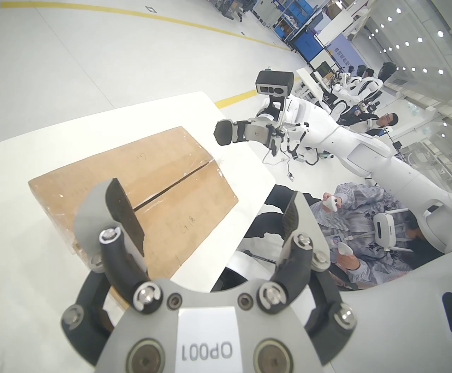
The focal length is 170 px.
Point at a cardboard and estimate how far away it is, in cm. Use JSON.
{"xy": [168, 159], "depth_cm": 35.6}
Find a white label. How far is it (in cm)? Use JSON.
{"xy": [207, 343], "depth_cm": 4.8}
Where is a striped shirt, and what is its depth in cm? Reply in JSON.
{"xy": [380, 266], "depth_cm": 67.4}
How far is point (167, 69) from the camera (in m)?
1.787
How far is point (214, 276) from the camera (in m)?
0.472
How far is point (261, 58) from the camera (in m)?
4.077
